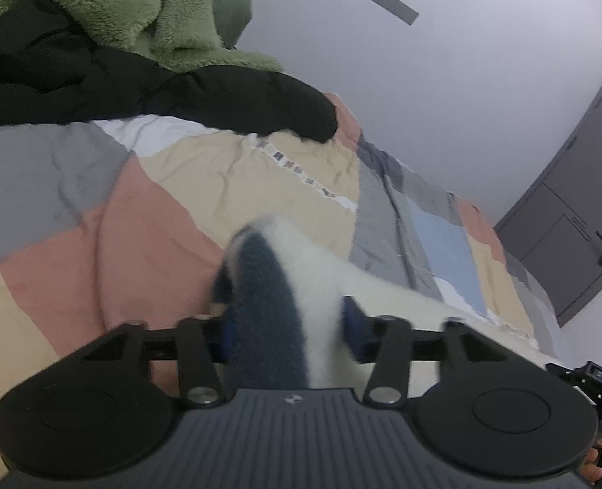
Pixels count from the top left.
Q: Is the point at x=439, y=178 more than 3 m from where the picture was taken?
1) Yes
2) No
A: 2
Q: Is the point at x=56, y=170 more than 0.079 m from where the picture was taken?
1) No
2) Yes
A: 2
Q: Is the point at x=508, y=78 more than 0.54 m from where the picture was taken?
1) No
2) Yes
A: 2
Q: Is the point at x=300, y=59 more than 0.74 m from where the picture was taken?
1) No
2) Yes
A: 2
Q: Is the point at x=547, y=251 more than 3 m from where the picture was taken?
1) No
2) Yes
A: 1
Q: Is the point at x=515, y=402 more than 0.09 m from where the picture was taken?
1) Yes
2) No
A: 2
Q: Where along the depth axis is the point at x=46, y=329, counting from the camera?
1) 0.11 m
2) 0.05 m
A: 1
